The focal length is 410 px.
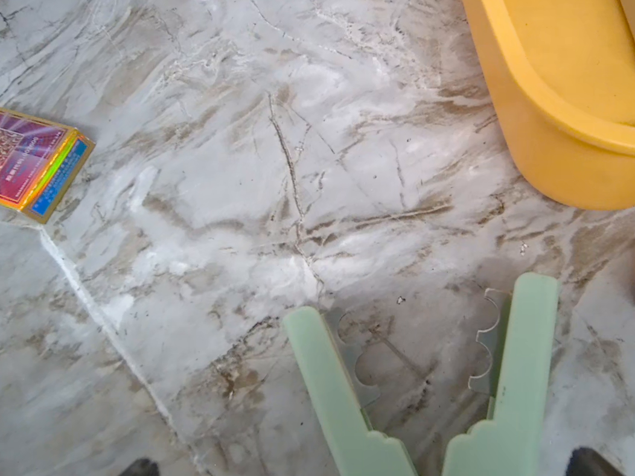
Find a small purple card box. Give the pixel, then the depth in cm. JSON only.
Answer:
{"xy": [7, 159], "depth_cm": 27.3}

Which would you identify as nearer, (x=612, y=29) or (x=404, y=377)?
(x=404, y=377)

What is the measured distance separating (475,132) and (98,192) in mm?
232

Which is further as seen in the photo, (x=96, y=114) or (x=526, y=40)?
(x=96, y=114)

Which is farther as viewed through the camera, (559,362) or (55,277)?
(55,277)

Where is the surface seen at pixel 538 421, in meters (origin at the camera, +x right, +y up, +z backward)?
(0.081, -0.062, -0.139)

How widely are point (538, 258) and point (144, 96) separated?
26.9 cm

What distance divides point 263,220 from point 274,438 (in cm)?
10.6

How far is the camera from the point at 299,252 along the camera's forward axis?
0.218 m

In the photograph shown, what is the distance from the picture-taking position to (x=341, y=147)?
23.8 centimetres

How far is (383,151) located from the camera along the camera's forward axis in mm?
230

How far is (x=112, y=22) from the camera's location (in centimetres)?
33.8

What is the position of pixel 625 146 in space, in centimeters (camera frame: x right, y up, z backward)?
(9.9, 2.7, -12.2)

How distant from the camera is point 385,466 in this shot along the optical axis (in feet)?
0.489

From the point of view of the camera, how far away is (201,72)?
29.1cm

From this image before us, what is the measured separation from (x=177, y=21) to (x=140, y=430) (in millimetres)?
267

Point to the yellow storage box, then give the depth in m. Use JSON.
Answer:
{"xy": [565, 122], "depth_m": 0.130}

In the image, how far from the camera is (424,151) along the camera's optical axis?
223 mm

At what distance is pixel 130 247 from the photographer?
247 mm
